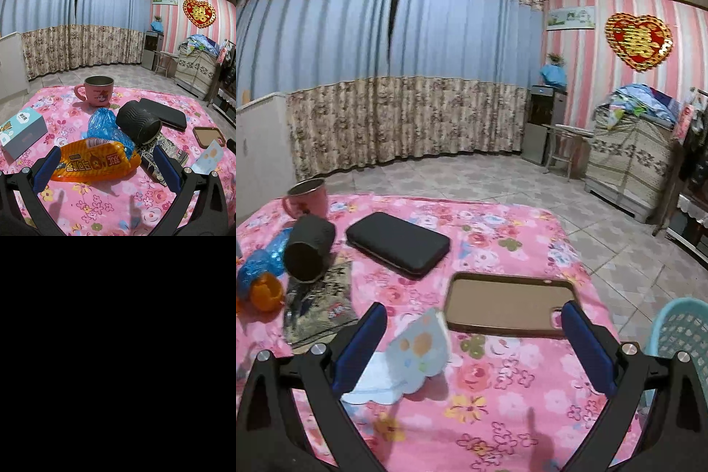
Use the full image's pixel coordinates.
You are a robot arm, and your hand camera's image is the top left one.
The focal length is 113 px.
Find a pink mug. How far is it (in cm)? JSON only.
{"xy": [98, 92], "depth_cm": 27.1}
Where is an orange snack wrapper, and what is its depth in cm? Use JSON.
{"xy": [95, 161], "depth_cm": 13.9}
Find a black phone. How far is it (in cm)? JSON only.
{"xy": [162, 112], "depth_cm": 28.5}
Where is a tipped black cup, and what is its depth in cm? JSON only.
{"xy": [138, 123], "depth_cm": 18.7}
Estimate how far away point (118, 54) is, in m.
2.409
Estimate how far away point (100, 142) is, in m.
0.132
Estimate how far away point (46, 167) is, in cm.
7.3
